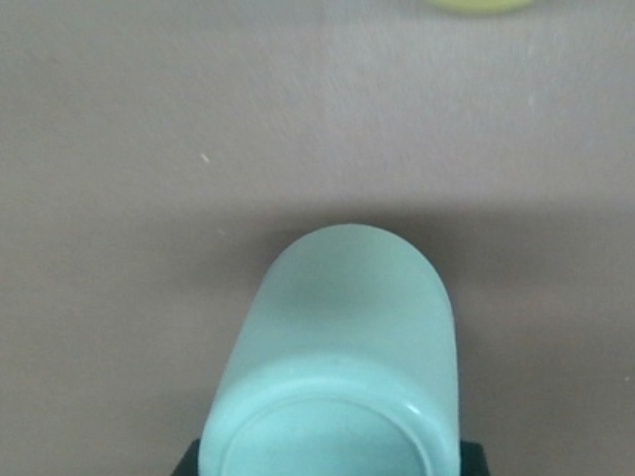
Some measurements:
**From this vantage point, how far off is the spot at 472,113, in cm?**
Roughly 20.1 cm.

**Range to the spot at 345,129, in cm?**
Roughly 20.9 cm.

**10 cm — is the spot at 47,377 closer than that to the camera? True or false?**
False.

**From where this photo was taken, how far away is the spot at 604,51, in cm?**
Roughly 19.1 cm.

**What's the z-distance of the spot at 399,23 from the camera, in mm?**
Roughly 201 mm.

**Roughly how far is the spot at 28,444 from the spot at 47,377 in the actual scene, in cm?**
Roughly 3.1 cm.

